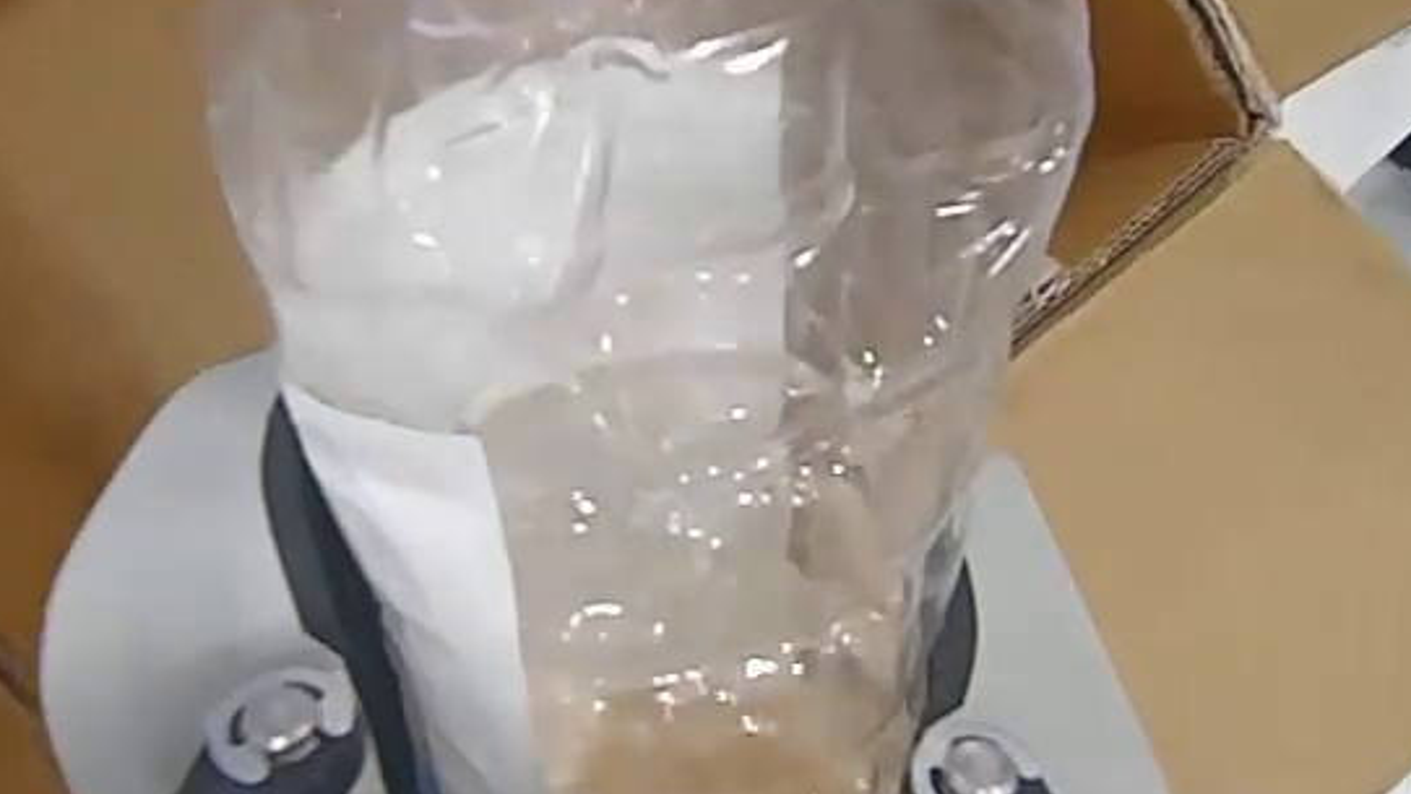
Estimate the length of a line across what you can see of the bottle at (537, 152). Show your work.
Actual size ~ 6.3 cm
Edge pixels: (214, 152), (1076, 152)
Apparent size = 1076 - 214 = 862 px
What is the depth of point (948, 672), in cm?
11.1
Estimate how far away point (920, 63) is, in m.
0.084
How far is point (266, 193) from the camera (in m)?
0.087
